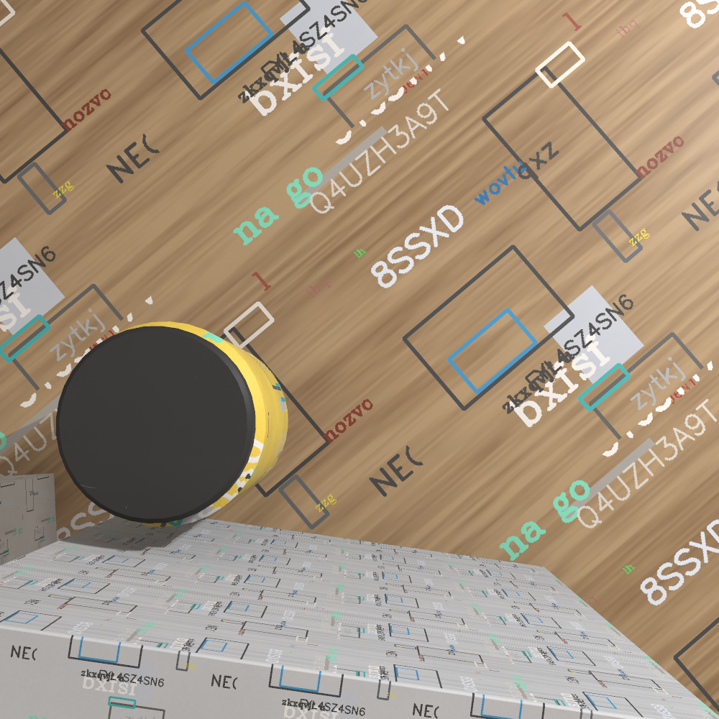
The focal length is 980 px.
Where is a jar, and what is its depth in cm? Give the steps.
Location: (169, 423)
Endpoints: (121, 518), (216, 335)
Apparent size = sqrt((216 - 121)**2 + (518 - 335)**2) = 206 px
Real size ~ 8.3 cm
Distance = focal length * real size / apparent size = 980 * 8.3 / 206 = 39.5 cm
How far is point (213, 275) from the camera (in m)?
0.544
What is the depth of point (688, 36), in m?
0.550
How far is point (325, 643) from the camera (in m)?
0.291
